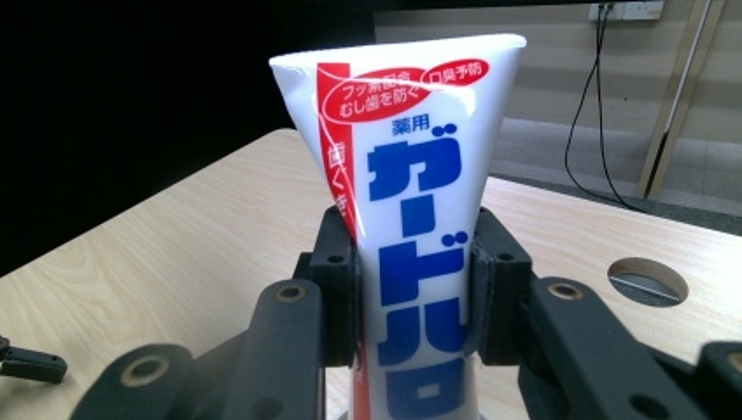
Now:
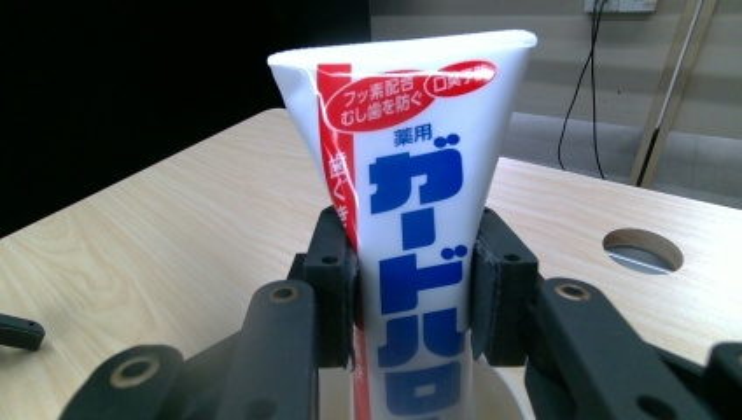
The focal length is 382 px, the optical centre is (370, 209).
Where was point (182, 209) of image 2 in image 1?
[195, 235]
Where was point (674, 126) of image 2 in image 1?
[683, 132]
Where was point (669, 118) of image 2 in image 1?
[677, 124]
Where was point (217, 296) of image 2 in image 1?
[231, 328]
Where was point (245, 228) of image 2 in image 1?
[257, 256]
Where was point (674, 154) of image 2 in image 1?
[683, 159]
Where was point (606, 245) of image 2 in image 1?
[611, 274]
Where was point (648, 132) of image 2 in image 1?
[656, 138]
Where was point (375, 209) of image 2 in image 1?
moved
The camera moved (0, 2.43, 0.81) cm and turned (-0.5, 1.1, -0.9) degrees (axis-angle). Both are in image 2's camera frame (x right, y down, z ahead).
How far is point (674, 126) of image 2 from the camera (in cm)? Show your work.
Same point in image 1: (683, 132)
Lens distortion: small
With the camera's turn undone = (683, 132) rotated by (0.5, -1.1, 0.9) degrees = (673, 135)
Disparity in y = 135 - 126 = 9 px, too small to triangulate
Estimated depth ≈ 114.0 cm
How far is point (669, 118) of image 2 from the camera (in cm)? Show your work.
Same point in image 1: (677, 124)
Lens distortion: small
With the camera's turn undone = (677, 124) rotated by (0.5, -1.1, 0.9) degrees = (667, 127)
Disparity in y = 127 - 118 = 9 px, too small to triangulate
Estimated depth ≈ 113.0 cm
